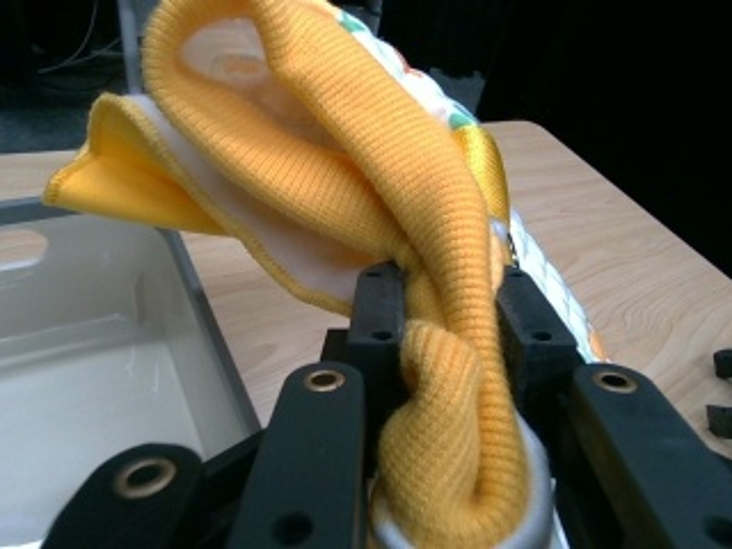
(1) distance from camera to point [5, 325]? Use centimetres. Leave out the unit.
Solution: 27.0
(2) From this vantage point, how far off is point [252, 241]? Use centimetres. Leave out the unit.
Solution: 12.6
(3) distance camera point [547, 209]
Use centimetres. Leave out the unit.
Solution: 49.9
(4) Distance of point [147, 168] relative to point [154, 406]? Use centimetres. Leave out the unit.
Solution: 17.5
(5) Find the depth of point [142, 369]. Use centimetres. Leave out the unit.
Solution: 28.3
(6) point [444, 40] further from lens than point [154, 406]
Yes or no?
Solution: yes
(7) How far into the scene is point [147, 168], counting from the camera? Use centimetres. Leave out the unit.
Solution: 13.6
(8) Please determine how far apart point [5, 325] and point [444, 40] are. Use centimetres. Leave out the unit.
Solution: 215.1
